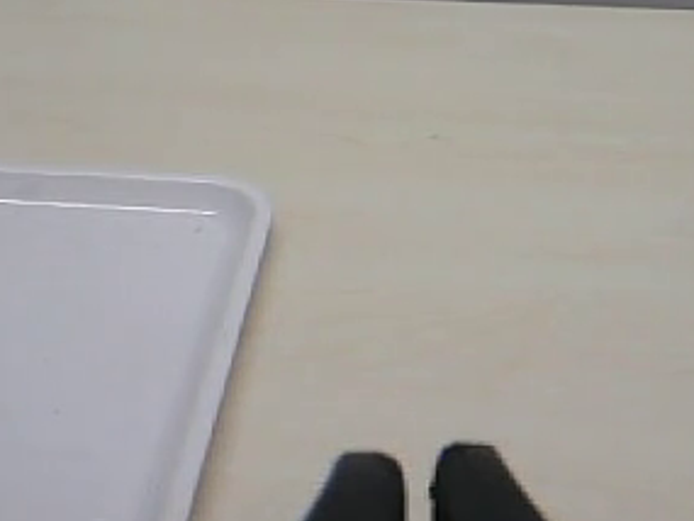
What's the camera depth reading for the spot at pixel 417,317 in centimetres? Reply in plain English. Answer: Looks like 45.8 cm.
Depth of the spot at pixel 247,66 from the viewer in centimetres? Reply in plain English. Answer: Maybe 63.3 cm.
Range to the spot at pixel 45,18 in centimetres? Reply in plain English. Answer: That's 67.8 cm.
Q: distance between the spot at pixel 49,488 and the spot at pixel 580,42 in centimetres? Reply in plain English. Answer: Roughly 40.7 cm.
What's the camera depth reading for the spot at pixel 49,488 in centimetres? Reply in plain English. Answer: Somewhere near 38.4 cm.
From the camera, how far is the spot at pixel 171,166 in centimetres? Reply in plain English. Answer: It's roughly 54.8 cm from the lens.
